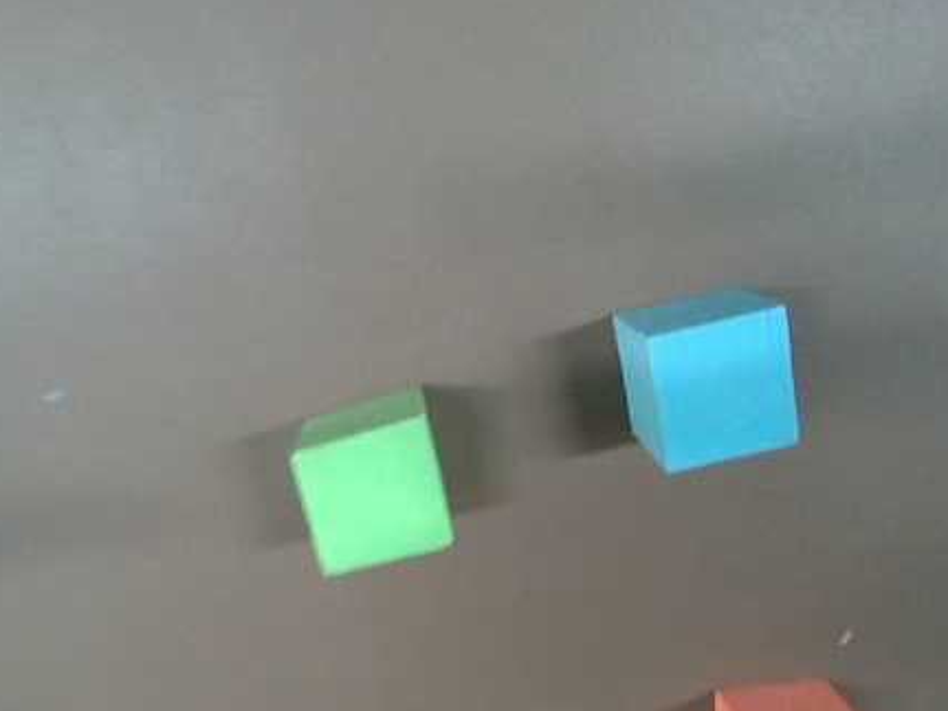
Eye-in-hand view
For someone standing across from the camera and looking straight back at it, is the green cube @ [370, 485] to the left or right of the light blue block @ [707, 377]?
right
If you cut the photo vertically between the green cube @ [370, 485] and the light blue block @ [707, 377], would the light blue block @ [707, 377] be on the left-hand piece?
no
